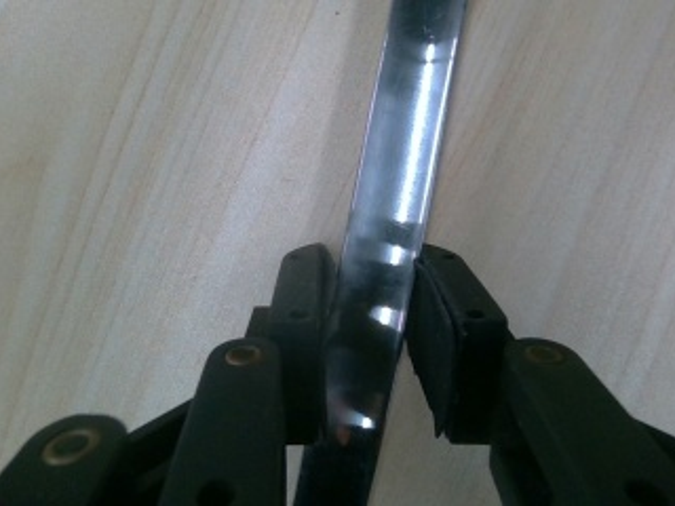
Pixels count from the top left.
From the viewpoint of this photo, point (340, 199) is 11 centimetres away.
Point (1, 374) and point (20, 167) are 5 centimetres apart.
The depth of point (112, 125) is 11 centimetres.
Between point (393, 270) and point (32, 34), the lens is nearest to point (393, 270).
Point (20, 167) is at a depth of 11 centimetres.
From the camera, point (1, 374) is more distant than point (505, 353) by 4 centimetres.
